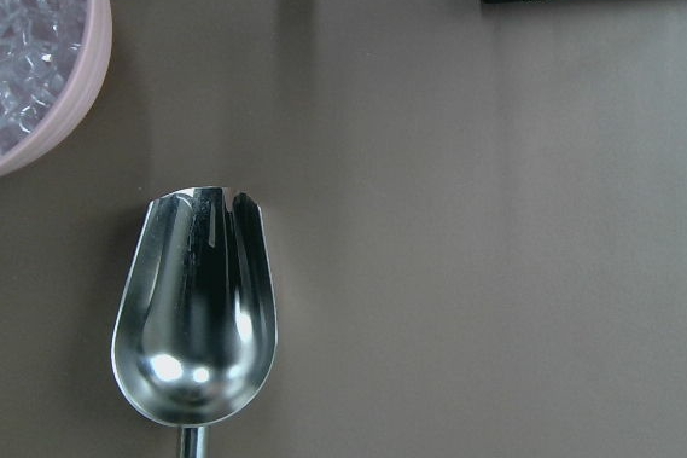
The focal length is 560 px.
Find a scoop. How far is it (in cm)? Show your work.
Location: (194, 336)
Endpoints: (115, 326), (272, 363)
Size in pixels = sqrt((272 - 115)**2 + (363 - 326)**2) = 161 px
True size ~ 9.7 cm
Distance from the camera = focal length * true size / size in pixels = 560 * 9.7 / 161 = 33.7 cm
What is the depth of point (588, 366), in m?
0.390
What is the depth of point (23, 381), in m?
0.366
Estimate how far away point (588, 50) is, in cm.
39.3
